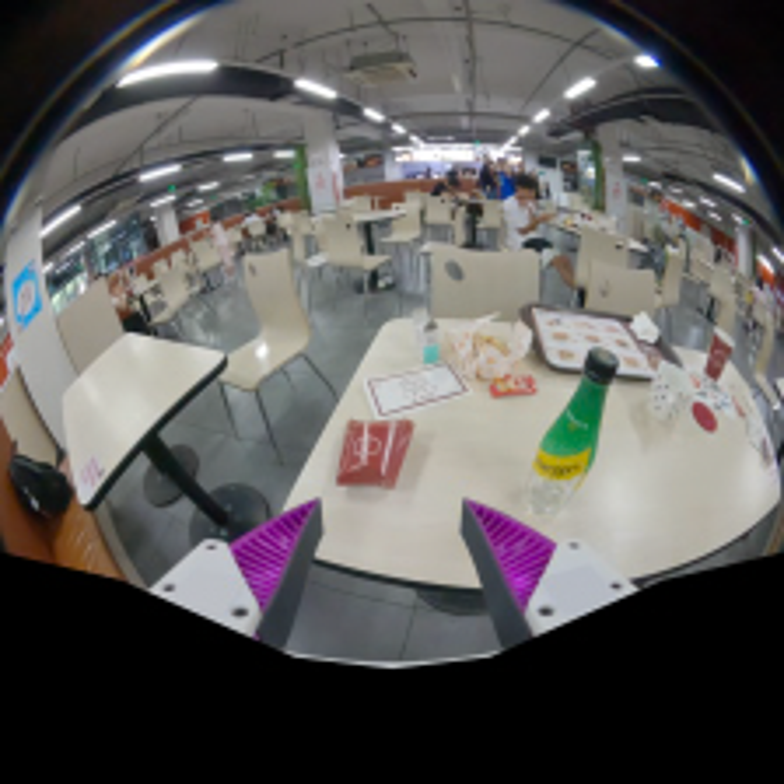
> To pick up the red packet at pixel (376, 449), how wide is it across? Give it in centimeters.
8.6 cm
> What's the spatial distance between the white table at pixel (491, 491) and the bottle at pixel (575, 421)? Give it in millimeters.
151 mm
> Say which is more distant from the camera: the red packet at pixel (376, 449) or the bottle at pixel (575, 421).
the red packet
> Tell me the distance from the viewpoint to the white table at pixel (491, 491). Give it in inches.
13.8 in
